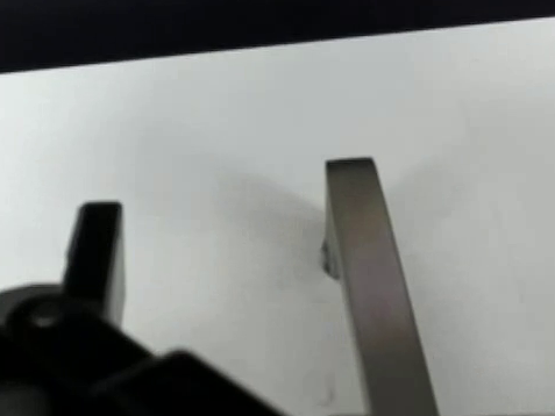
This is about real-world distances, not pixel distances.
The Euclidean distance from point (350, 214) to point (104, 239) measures 67 millimetres.
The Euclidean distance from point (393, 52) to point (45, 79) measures 108 millimetres.
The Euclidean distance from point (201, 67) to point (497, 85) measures 87 millimetres.
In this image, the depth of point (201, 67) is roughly 261 millimetres.
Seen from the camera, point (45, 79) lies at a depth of 259 millimetres.
